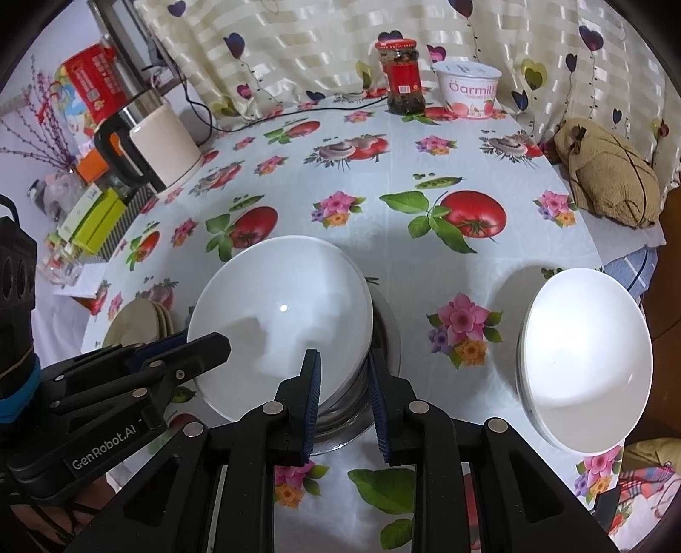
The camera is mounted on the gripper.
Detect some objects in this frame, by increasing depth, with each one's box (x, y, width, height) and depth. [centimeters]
1. stainless steel bowl: [312, 284, 89, 171]; 13.2 cm
2. electric kettle: [94, 88, 109, 107]; 37.7 cm

